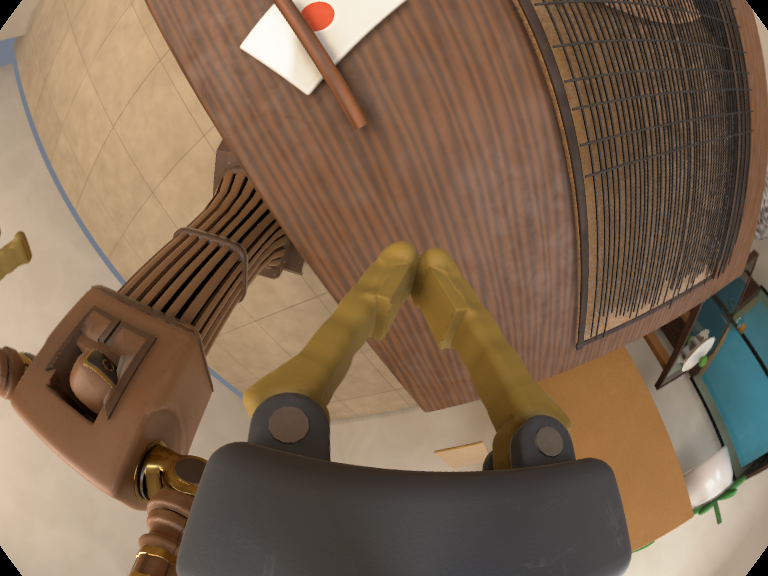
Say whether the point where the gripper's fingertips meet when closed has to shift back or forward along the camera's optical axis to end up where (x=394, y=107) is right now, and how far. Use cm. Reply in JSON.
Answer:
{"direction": "forward", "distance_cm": 16.2}

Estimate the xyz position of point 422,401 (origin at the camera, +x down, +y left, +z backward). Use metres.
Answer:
(0.307, -0.104, -0.707)

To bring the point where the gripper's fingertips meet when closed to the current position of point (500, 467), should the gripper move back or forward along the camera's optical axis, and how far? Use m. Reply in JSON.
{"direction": "back", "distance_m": 0.073}

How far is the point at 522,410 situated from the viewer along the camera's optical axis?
2.66 inches

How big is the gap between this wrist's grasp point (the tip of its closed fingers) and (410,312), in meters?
0.376

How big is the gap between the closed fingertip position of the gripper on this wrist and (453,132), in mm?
271

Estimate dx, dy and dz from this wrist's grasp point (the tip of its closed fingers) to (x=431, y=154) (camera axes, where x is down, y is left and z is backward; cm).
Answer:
(-16.6, -4.8, -19.9)

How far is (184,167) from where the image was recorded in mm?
1008

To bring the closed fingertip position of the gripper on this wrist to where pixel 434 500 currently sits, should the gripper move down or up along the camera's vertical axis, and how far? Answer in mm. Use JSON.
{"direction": "down", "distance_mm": 43}

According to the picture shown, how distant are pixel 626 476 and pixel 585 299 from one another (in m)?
1.019

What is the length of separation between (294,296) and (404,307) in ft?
3.628

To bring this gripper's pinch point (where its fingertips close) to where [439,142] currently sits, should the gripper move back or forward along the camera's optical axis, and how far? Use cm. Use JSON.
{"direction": "forward", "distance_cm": 18.8}

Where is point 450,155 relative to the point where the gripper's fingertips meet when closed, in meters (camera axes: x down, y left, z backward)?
(-0.165, -0.073, -0.198)

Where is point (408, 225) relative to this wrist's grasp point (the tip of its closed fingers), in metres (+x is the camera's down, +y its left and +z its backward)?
(-0.082, -0.021, -0.265)

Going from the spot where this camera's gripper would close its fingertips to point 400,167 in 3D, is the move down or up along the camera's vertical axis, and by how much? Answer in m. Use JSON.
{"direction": "up", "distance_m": 0.151}

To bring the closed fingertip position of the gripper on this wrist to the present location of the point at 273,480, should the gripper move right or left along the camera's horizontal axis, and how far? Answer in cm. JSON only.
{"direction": "left", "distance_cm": 3.2}

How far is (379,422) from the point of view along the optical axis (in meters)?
2.189

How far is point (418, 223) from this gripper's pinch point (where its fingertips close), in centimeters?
27.8

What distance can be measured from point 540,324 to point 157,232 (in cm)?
183.2

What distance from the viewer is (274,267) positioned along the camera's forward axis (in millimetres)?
1087
